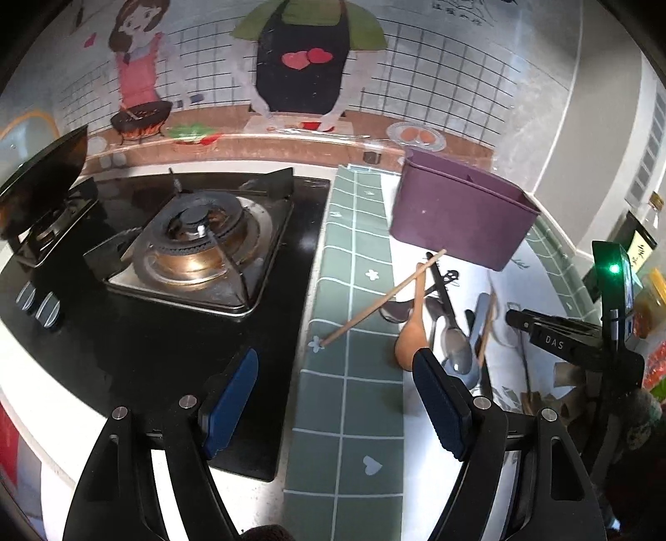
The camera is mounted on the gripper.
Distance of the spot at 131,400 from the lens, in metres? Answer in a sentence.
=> The camera's distance to the spot at 131,400 comes out to 0.144 m.
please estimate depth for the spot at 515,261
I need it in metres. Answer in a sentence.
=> From the viewpoint of this photo, the spot at 515,261 is 0.334 m away.
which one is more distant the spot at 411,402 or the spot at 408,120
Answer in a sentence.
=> From the camera's viewpoint, the farther of the spot at 411,402 and the spot at 408,120 is the spot at 408,120.
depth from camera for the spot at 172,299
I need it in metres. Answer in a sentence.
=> The camera is separated from the spot at 172,299 by 0.212 m.
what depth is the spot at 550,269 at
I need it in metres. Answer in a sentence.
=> The spot at 550,269 appears at a camera distance of 0.339 m.
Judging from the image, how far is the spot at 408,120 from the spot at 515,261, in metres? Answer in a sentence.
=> The real-world distance between the spot at 408,120 and the spot at 515,261 is approximately 0.309 m.
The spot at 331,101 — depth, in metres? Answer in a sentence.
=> The camera sees the spot at 331,101 at a depth of 0.376 m.
